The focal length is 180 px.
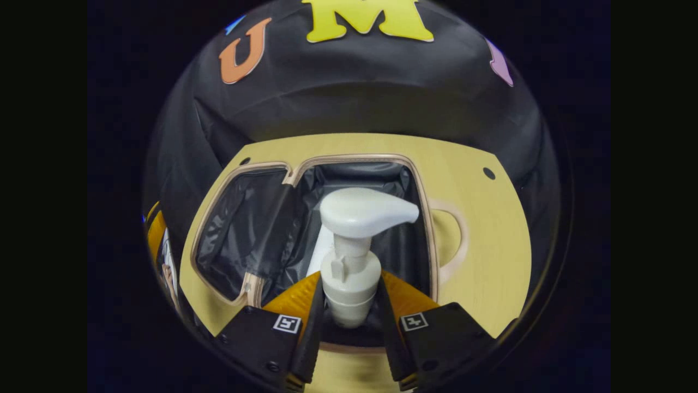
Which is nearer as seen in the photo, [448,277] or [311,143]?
[448,277]

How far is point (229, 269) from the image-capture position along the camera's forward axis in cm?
25.2

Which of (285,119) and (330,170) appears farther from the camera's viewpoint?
(285,119)

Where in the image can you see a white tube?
(318, 256)

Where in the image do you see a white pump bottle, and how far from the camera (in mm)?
(351, 256), 88 mm

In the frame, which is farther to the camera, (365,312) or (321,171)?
(321,171)

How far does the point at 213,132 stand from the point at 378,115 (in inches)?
33.29

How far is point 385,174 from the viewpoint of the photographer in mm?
353

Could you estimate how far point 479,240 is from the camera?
0.265 metres

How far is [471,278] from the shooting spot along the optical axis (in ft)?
0.727

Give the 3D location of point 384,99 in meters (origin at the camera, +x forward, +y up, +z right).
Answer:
(0.424, 0.339, 0.102)

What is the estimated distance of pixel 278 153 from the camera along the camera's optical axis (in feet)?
1.784

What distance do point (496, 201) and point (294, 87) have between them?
71.8 centimetres

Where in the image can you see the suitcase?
(248, 284)

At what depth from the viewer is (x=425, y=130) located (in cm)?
48.3

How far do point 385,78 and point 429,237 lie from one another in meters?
0.466

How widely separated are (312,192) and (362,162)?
5.22 inches

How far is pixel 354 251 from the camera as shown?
0.280 feet

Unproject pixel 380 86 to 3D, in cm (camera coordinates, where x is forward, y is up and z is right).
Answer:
(38.5, 36.8, 8.7)

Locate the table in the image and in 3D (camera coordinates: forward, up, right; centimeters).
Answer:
(490, 245), at (25.0, -10.5, 28.3)

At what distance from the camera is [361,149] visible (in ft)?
1.607
